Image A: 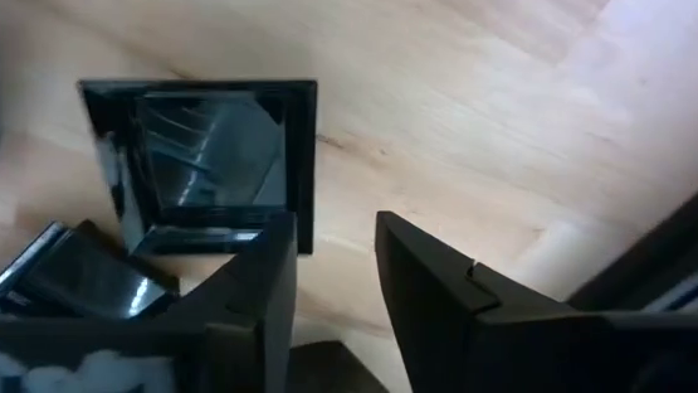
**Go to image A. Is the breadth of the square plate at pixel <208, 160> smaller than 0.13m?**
Yes.

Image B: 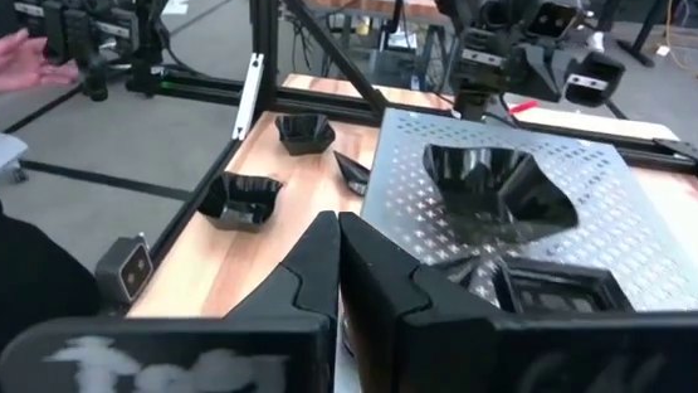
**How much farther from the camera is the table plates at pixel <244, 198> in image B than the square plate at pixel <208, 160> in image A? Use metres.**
0.40

